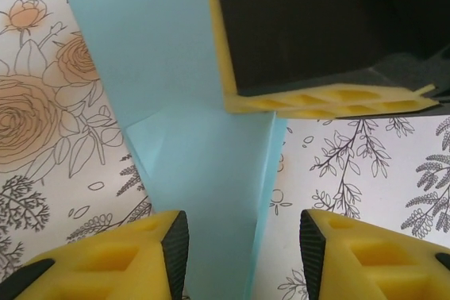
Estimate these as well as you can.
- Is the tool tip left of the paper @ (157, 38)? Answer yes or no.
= No.
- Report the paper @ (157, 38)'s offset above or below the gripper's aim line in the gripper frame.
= Up: 3.8 cm.
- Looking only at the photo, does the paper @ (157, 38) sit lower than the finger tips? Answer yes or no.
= No.
